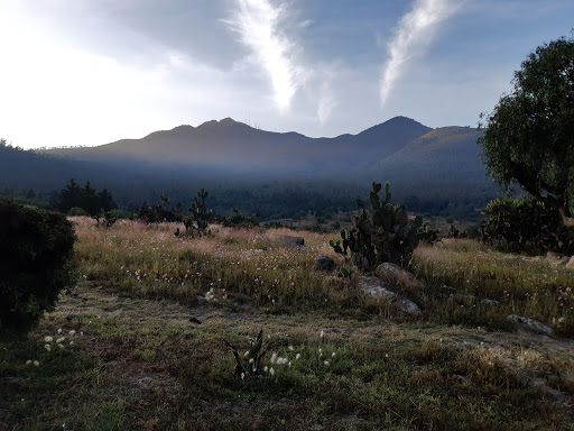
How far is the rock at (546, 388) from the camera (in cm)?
386.3
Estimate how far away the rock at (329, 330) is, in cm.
594.1
